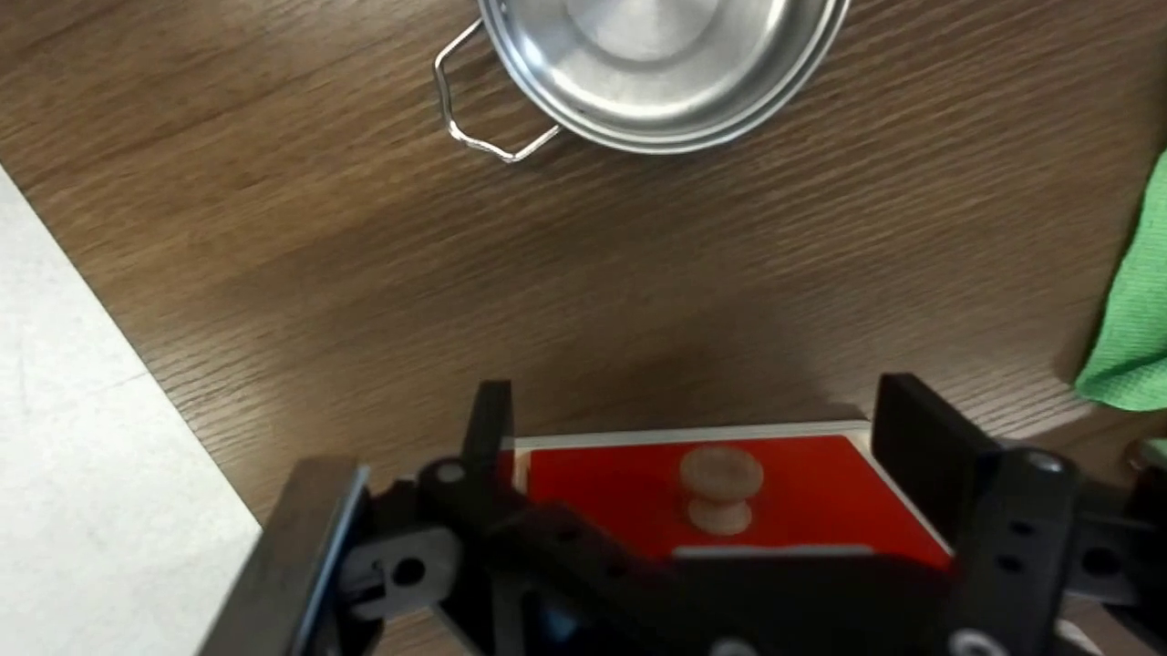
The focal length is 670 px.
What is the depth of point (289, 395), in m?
0.25
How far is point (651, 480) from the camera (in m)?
0.22
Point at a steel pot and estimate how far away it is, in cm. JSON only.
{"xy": [654, 74], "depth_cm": 20.6}
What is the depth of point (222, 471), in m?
0.26
